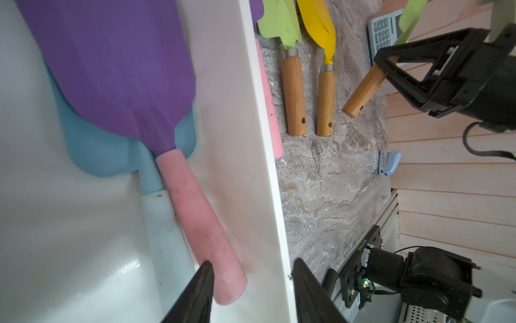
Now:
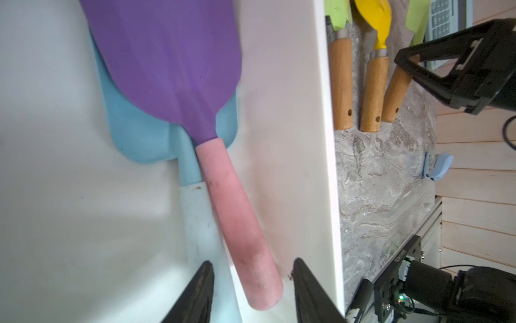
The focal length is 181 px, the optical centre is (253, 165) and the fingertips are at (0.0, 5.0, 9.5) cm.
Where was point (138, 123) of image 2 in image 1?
[97, 139]
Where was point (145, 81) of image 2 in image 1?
[104, 102]
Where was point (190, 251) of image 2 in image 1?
[154, 255]
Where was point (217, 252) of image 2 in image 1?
[180, 253]
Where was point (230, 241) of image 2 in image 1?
[193, 243]
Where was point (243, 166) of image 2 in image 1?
[203, 173]
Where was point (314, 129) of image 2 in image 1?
[256, 139]
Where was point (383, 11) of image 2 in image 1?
[328, 33]
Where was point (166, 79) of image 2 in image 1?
[125, 99]
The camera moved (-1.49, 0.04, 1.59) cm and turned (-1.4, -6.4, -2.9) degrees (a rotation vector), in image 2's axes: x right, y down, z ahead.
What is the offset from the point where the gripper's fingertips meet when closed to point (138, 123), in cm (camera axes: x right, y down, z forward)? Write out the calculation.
Match in image 1: (97, 139)
Lens distortion: small
Without the rotation = (97, 139) rotated by (1.4, 6.4, 2.9) degrees = (130, 130)
Parallax in x = 130 - 138 = -8 px, too small to triangulate
Depth ≈ 9.1 cm
Right of the camera = (x - centre x) × depth / focal length = (138 - 253) × 9.1 / 181 = -5.8 cm
Down from the camera = (y - centre y) × depth / focal length = (123 - 165) × 9.1 / 181 = -2.1 cm
Offset = (right, down, depth) - fingertips = (-5.8, -2.1, 9.1) - (0.0, 5.0, 9.5) = (-5.8, -7.1, -0.4) cm
Between the fingers? no
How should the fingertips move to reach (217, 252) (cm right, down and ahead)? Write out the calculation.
Match in image 1: (180, 253)
Lens distortion: small
Without the rotation = (180, 253) rotated by (1.4, 6.4, 2.9) degrees = (199, 241)
Parallax in x = 199 - 217 = -18 px
Pixels from centre = 199 - 253 = -54 px
Depth = (focal length × move right - pixels from centre × move ahead) / parallax = (181 × (-1.49) - (-54) × 1.59) / (-18) = (-269.69 - (-85.86)) / (-18) = -183.83 / (-18) = 10.2 cm
Right of the camera ≈ -2.0 cm
Down from the camera ≈ 4.6 cm
Offset = (right, down, depth) - fingertips = (-2.0, 4.6, 10.2) - (0.0, 5.0, 9.5) = (-2.0, -0.4, 0.7) cm
Between the fingers? maybe
